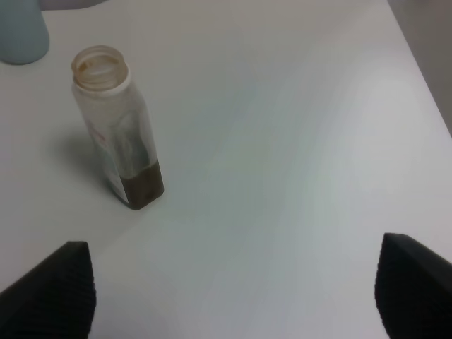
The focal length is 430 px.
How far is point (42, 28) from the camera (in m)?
0.524
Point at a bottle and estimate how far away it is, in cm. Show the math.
Pixel: (116, 128)
Opposite edges: (91, 137), (148, 114)
Size in the image = sqrt((148 - 91)^2 + (137 - 114)^2) = 61 px
True size ≈ 5.1 cm
Depth = focal length * true size / size in the image = 430 * 5.1 / 61 = 36.0 cm
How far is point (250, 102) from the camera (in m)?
0.507
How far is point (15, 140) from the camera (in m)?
0.455
